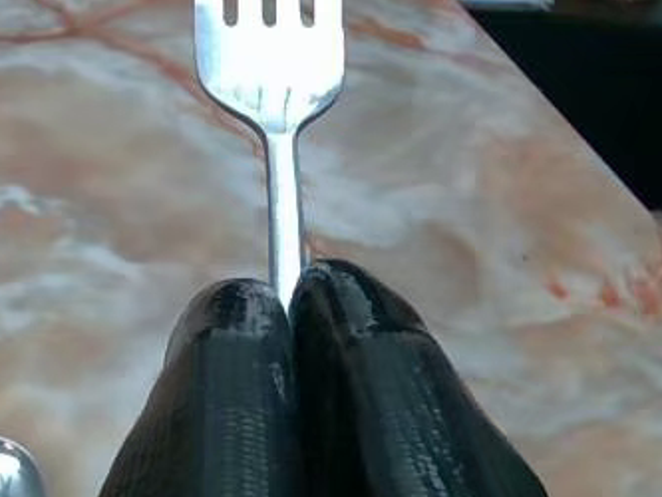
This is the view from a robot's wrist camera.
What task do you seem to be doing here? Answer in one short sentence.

I seem to be picking up or placing a fork on a table.

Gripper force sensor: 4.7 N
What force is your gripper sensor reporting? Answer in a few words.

4.7 N

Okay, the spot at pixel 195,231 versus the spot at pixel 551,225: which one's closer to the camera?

the spot at pixel 195,231

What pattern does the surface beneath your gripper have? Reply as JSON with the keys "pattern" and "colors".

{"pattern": "marbled", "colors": ["beige", "grey", "white", "reddish-orange"]}

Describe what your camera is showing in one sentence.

Two black gripper fingers are closed around the handle of a shiny metal fork above a marble-patterned tabletop, with part of another shiny metal object at the lower left.

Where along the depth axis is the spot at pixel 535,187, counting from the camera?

approximately 42.9 centimeters

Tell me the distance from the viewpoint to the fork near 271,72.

approximately 13.2 centimeters

